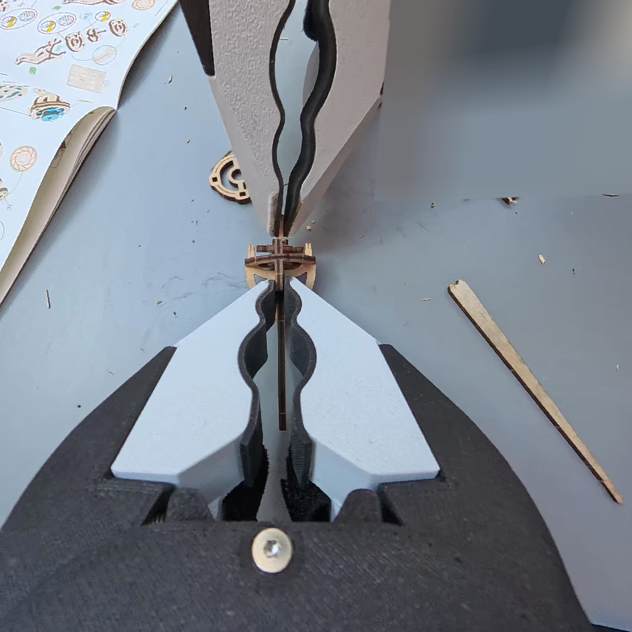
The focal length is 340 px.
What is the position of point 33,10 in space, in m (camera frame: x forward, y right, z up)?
(0.204, -0.186, 0.201)

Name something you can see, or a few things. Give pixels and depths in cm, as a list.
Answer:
- long tapered wooden stick [528,385]: 15.7 cm
- grey table [140,346]: 15.6 cm

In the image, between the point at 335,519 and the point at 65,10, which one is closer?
the point at 335,519

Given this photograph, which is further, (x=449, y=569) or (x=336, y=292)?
(x=336, y=292)

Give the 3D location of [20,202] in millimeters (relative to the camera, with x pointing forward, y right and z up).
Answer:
(159, -152, 58)

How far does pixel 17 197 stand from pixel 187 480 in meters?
0.186

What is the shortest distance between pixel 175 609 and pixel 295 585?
1.6 cm

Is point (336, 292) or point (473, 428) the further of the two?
point (336, 292)

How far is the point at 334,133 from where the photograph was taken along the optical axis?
0.126 metres

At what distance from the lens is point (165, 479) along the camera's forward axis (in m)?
0.061

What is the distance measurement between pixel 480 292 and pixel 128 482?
0.536 feet

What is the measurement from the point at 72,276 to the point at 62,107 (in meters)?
0.097

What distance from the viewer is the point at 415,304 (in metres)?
0.169

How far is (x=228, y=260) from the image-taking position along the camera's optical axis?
0.171 m

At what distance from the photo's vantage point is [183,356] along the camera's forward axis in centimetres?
9.0

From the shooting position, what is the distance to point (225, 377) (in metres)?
0.084

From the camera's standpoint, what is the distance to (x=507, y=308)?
0.170m

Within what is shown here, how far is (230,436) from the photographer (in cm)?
7.0
